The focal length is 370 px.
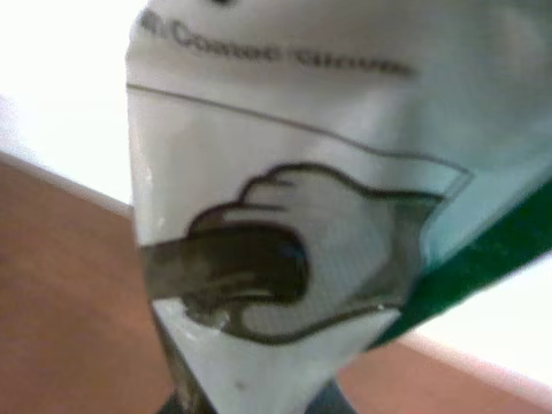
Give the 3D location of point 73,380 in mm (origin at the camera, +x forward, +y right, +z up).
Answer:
(371, -209, -179)

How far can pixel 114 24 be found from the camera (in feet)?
1.117

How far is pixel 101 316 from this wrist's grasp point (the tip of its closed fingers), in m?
0.392

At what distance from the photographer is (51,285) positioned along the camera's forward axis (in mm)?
442

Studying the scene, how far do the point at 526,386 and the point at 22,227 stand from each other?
0.646m

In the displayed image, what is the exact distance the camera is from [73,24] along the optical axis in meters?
0.363

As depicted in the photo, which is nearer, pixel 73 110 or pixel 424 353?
pixel 424 353

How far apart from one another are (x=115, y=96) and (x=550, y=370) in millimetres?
539

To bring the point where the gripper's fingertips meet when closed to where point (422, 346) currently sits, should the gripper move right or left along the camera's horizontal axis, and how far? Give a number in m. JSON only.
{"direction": "right", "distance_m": 0.170}

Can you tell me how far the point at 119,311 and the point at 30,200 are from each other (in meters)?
0.249

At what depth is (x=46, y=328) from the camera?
40.5 centimetres

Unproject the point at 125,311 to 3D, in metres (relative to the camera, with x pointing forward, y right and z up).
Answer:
(0.428, -0.177, -0.122)

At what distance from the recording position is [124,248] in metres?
0.489

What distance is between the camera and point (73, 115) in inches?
18.22

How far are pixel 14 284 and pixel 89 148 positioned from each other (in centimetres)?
19.6

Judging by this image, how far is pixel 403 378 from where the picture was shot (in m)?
0.403

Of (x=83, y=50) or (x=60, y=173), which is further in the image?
(x=60, y=173)

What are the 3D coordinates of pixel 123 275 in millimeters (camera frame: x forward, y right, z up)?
(461, -193, -87)

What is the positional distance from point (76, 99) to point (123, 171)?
10.6 centimetres

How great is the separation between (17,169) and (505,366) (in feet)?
2.380

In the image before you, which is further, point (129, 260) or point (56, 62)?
point (129, 260)

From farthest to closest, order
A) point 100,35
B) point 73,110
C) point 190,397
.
point 73,110 > point 100,35 > point 190,397

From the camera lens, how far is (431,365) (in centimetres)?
41.6

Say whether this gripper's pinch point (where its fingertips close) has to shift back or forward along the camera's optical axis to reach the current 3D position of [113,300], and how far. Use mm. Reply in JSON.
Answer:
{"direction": "forward", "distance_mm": 341}

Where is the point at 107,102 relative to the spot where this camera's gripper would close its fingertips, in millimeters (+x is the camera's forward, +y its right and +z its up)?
(323, -189, 154)

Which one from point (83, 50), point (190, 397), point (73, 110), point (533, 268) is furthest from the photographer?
point (73, 110)

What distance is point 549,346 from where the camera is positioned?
36.8 centimetres
